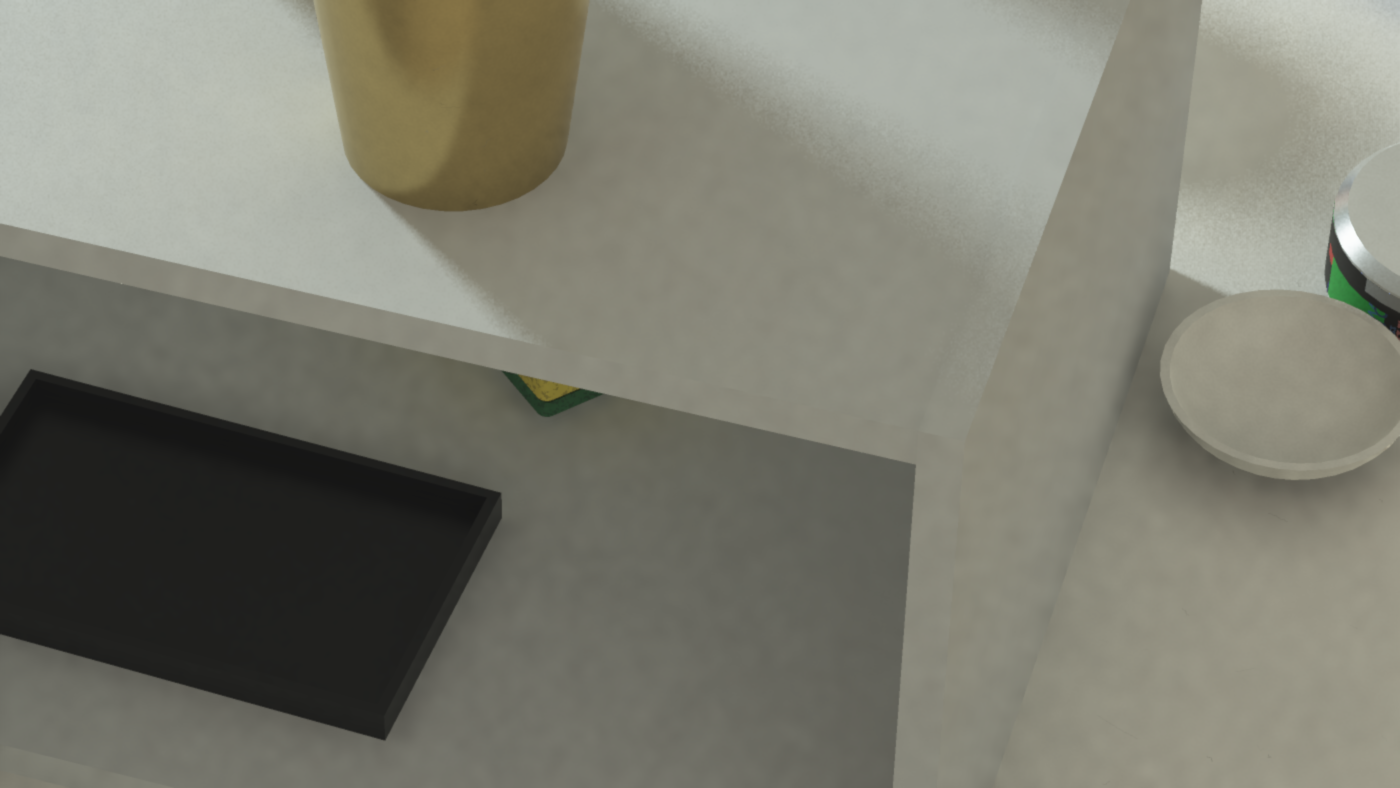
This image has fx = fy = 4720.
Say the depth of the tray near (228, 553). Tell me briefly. Roughly 1.41m from the viewpoint.
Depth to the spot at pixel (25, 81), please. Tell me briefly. 1.25m, roughly.
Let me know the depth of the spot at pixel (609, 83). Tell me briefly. Looks like 1.25m.
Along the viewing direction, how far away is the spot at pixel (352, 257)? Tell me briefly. 1.20m, roughly.
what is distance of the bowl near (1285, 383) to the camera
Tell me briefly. Looks like 1.49m.
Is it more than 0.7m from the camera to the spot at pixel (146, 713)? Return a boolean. true
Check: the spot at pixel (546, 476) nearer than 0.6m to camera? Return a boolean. false
